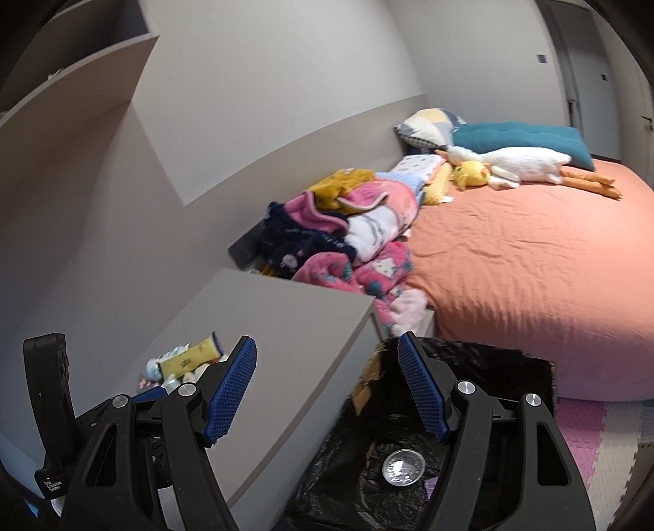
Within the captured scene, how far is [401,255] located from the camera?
762mm

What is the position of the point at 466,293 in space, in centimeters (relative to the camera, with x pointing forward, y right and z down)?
(66.3, 41.3, 5.7)

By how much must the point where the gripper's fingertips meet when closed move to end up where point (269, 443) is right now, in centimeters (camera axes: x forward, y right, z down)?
(12.5, -7.3, 17.4)

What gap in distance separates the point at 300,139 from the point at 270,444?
0.949 meters

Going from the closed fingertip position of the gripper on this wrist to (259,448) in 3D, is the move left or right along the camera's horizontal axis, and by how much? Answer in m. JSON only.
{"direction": "left", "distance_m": 0.087}

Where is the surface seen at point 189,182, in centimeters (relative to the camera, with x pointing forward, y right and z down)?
(57.6, -37.8, -25.1)

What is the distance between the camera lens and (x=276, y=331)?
0.413m

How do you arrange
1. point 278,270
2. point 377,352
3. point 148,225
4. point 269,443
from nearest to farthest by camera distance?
point 269,443 < point 377,352 < point 148,225 < point 278,270

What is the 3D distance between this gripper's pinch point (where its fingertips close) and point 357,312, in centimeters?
25.7

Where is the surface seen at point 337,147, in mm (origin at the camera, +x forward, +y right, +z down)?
(1033, 44, -578)

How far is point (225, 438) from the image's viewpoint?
0.274 m

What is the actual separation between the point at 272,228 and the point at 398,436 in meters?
0.618

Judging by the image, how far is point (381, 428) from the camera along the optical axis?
1.481 feet

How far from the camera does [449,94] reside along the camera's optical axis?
182.7cm

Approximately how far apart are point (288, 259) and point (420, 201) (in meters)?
0.755

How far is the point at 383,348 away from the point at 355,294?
0.111 meters

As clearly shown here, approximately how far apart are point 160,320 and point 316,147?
0.847 meters

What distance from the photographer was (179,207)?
1.865 feet

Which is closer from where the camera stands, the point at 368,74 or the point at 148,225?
the point at 148,225

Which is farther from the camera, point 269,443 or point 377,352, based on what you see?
point 377,352

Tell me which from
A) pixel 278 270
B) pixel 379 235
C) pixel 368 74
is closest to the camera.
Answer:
pixel 278 270

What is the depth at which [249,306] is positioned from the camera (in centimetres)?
49.9

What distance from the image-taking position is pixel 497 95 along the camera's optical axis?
5.039 ft

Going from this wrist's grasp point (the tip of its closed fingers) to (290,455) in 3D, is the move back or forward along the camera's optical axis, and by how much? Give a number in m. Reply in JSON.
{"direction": "forward", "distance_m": 0.143}

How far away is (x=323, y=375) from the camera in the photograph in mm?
314

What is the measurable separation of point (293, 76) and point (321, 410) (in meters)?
1.100
